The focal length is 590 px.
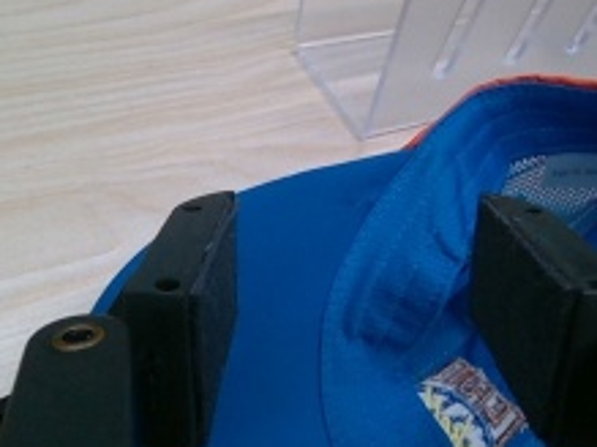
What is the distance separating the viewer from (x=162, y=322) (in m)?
0.078

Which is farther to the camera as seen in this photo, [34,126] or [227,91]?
[227,91]

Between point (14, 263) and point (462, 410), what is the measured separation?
143mm

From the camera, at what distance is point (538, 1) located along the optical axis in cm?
22.5

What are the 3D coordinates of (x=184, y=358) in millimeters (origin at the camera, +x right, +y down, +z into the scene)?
(-15, 18, 79)

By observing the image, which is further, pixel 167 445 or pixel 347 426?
pixel 347 426

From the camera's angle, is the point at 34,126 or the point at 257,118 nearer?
the point at 34,126

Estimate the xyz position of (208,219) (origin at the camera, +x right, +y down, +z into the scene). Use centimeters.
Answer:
(-1.5, -0.1, 10.0)

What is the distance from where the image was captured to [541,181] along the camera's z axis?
21.7 centimetres

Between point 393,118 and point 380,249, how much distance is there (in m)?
0.090

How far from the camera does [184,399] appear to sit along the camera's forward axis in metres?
0.080

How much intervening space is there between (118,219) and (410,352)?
10.6 centimetres

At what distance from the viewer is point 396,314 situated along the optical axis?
16.8 cm

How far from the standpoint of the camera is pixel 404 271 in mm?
168

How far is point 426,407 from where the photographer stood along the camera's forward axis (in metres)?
0.169

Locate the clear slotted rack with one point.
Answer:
(557, 9)

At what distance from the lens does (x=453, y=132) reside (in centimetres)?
18.6

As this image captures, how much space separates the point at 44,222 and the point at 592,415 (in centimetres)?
17.3
